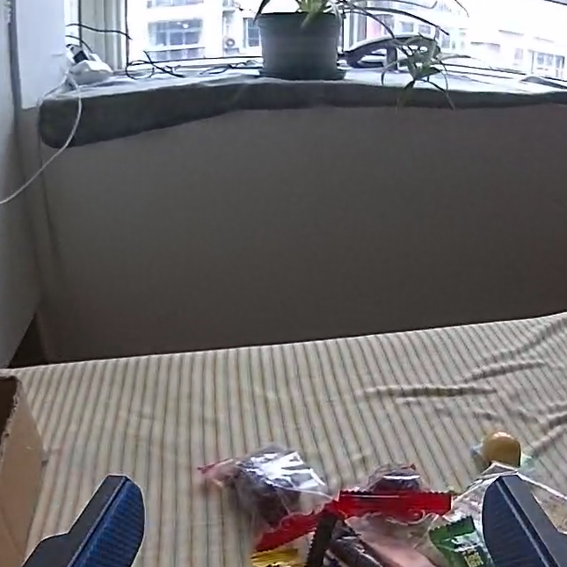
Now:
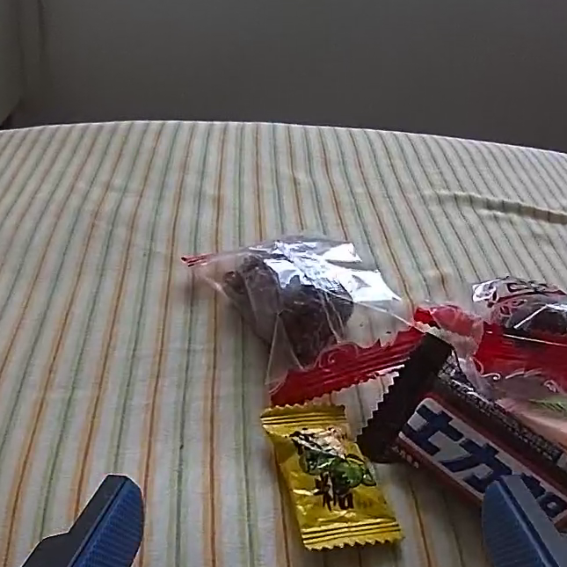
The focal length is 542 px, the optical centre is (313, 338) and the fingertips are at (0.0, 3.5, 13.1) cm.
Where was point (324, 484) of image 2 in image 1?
out of view
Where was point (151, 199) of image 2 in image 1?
[171, 423]
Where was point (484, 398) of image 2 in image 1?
[359, 541]
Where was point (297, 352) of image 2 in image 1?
[268, 522]
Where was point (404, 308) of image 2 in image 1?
[333, 487]
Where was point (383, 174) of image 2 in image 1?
[327, 382]
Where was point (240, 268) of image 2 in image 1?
[232, 473]
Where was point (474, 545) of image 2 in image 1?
out of view
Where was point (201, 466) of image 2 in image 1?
out of view
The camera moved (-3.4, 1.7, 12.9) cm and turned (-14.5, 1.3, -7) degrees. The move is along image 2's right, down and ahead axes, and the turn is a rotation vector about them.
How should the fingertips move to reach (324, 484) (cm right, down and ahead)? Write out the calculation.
In image 1: out of view, so can't triangulate
Depth by eye ≈ 13.7 cm
Right of the camera = (x − centre x) × depth / focal length = (324 − 313) × 13.7 / 542 = 0.3 cm
Down from the camera = (y − centre y) × depth / focal length = (484 − 338) × 13.7 / 542 = 3.7 cm
Offset = (right, down, depth) − fingertips = (0.3, 3.7, 13.7) − (0.0, 3.5, 13.1) = (0.3, 0.2, 0.6) cm
Is that point where the fingertips would close? maybe
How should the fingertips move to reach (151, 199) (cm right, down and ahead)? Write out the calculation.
In image 1: (171, 423)
Lens distortion: too large to triangulate
Depth by eye ≈ 23.2 cm
Right of the camera ≈ -7.3 cm
Down from the camera ≈ -6.3 cm
Offset = (right, down, depth) − fingertips = (-7.3, -6.3, 23.2) − (0.0, 3.5, 13.1) = (-7.3, -9.8, 10.1) cm
Is that point where the fingertips would close? no
